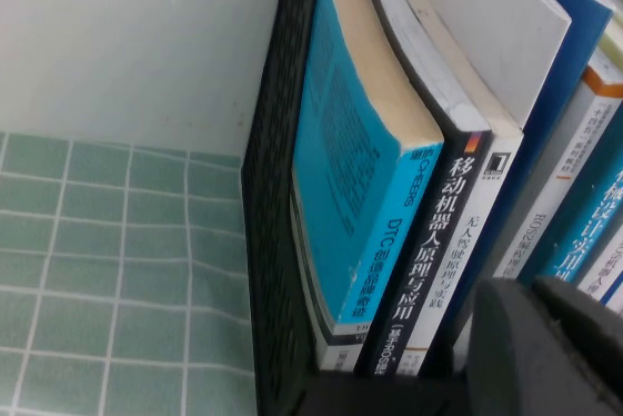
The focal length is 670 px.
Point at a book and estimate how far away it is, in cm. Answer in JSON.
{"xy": [370, 138], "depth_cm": 28.8}
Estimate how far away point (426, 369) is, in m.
0.38
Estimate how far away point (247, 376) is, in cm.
46.5
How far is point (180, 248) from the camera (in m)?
0.54
